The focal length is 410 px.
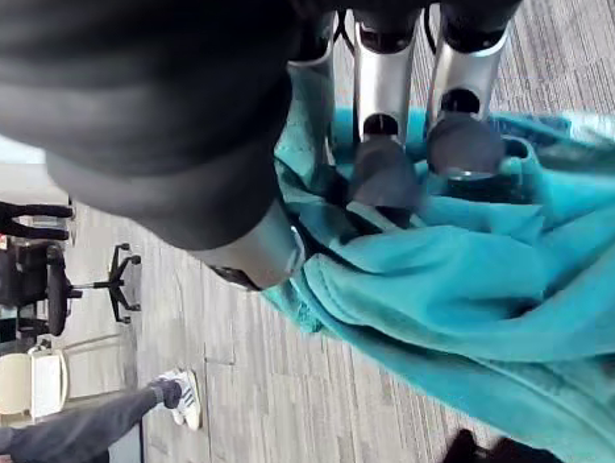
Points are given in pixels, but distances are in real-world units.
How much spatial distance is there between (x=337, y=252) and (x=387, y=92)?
50mm

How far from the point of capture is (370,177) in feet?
0.383

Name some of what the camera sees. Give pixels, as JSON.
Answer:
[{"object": "teal cloth", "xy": [540, 310]}]

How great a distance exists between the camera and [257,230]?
0.292ft

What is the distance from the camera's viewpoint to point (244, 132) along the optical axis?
2.66 inches

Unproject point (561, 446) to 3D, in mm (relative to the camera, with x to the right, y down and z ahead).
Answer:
(70, 59, 113)

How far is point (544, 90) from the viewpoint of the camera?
1.935 feet

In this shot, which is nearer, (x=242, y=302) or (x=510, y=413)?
(x=510, y=413)

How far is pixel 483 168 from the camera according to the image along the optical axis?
11.7cm

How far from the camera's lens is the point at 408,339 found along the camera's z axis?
10.6cm

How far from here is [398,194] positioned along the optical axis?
115 millimetres

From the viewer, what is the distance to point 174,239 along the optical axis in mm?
85

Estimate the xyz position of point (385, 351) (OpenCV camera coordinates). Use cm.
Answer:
(2.1, 3.3, 11.3)

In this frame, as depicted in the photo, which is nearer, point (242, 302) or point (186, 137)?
point (186, 137)

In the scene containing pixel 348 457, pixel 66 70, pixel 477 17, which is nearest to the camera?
pixel 66 70

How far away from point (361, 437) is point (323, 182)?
88.5cm

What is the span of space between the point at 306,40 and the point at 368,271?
6.0 centimetres

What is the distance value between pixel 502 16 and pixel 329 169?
0.062m
